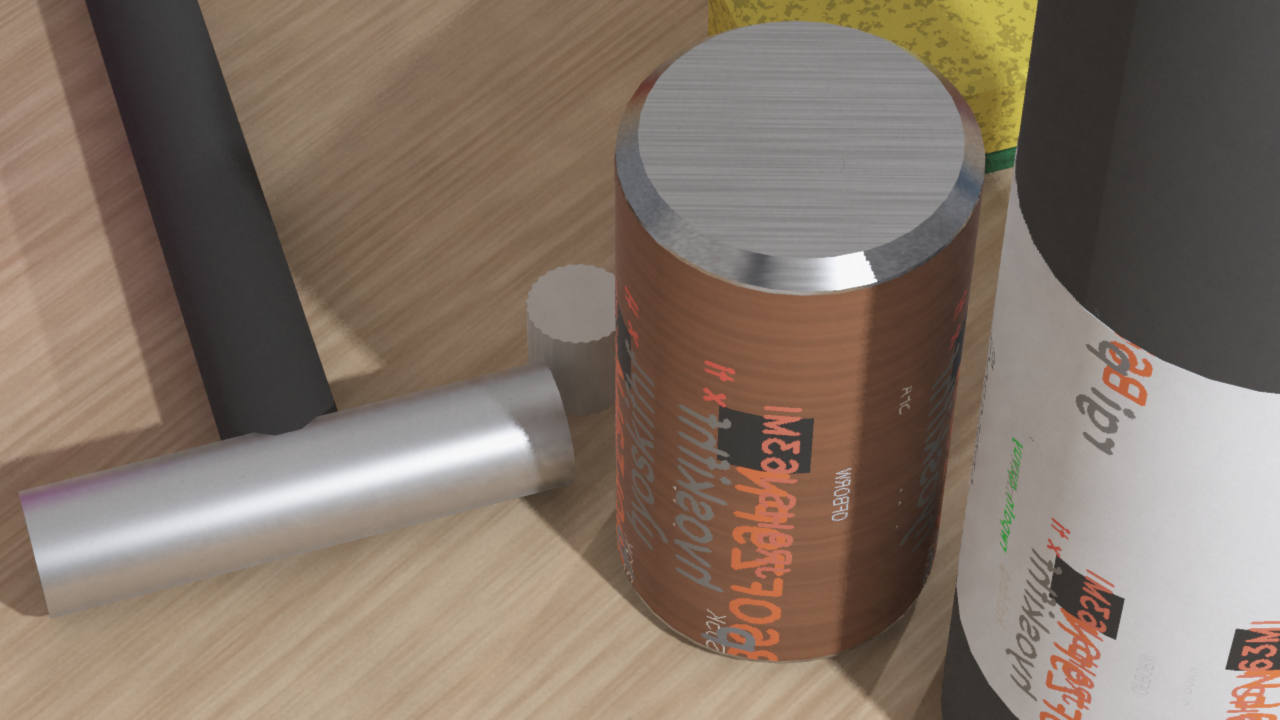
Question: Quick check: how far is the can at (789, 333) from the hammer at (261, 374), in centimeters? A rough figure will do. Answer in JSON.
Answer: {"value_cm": 14}

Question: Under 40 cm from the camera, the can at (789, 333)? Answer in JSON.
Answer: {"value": false}

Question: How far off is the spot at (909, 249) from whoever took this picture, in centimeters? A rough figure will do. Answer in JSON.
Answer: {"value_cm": 54}

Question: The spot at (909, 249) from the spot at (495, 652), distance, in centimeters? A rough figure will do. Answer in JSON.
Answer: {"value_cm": 14}

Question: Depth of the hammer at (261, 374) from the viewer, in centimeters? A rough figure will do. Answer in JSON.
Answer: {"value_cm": 65}

